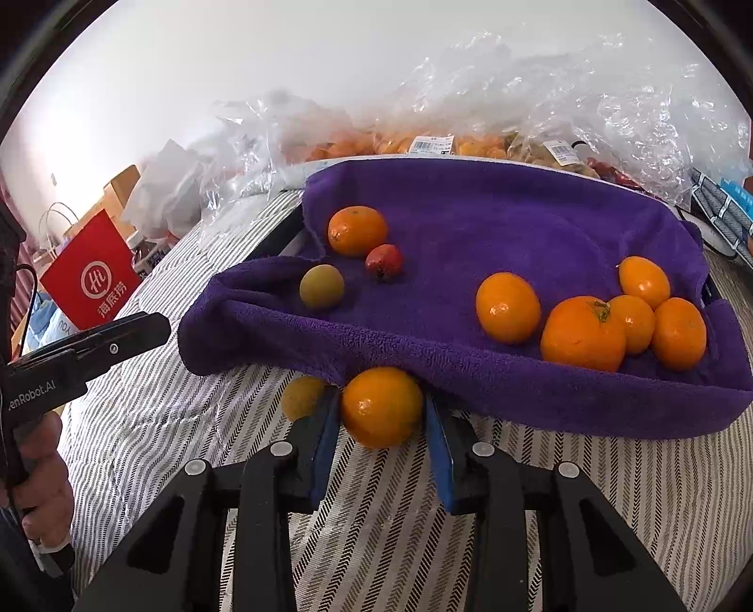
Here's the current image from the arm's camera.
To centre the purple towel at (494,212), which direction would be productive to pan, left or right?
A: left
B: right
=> B
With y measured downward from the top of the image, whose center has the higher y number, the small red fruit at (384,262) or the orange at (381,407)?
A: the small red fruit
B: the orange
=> B
